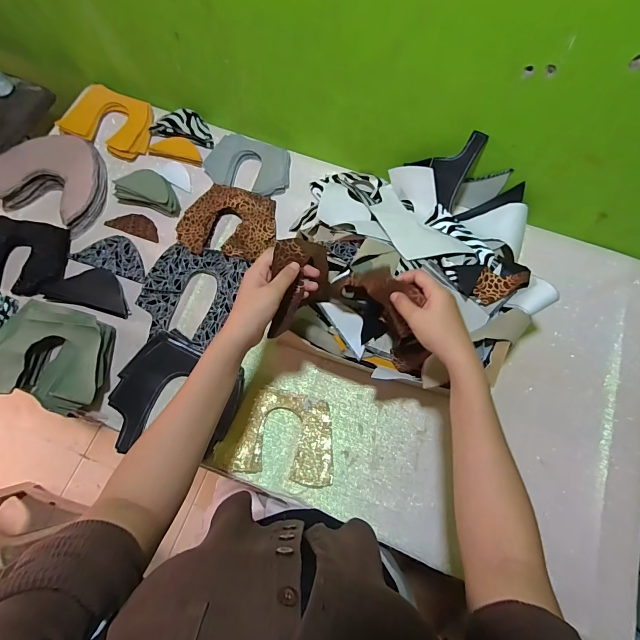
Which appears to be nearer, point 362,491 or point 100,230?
point 362,491

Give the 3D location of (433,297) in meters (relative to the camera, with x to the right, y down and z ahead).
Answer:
(0.125, -0.025, 0.413)

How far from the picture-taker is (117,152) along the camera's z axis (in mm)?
728

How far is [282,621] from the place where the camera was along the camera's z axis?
222 mm

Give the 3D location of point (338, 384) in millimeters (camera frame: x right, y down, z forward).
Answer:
(30, 104, 609)

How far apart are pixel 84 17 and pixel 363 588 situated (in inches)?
36.89

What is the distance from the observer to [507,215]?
2.138ft

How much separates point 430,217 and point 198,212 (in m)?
0.406

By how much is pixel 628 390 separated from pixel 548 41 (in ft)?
1.690

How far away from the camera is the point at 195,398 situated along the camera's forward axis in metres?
0.384

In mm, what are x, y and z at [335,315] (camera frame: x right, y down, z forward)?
(24, -6, 561)

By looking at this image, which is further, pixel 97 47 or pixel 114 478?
pixel 97 47

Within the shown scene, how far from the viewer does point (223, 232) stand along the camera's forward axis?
2.287 feet

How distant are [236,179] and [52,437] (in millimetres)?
1116

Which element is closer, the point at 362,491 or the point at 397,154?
the point at 362,491

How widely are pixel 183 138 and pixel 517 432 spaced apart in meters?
0.809

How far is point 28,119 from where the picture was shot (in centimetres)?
79.2

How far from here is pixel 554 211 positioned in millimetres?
668

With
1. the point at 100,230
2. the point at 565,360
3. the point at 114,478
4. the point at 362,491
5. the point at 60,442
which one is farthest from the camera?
the point at 60,442

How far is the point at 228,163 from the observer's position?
2.409ft

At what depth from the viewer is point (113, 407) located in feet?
1.942

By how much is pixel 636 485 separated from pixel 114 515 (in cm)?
68.6

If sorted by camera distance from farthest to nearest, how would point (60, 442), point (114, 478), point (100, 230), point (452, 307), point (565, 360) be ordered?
point (60, 442) > point (100, 230) > point (565, 360) > point (452, 307) > point (114, 478)
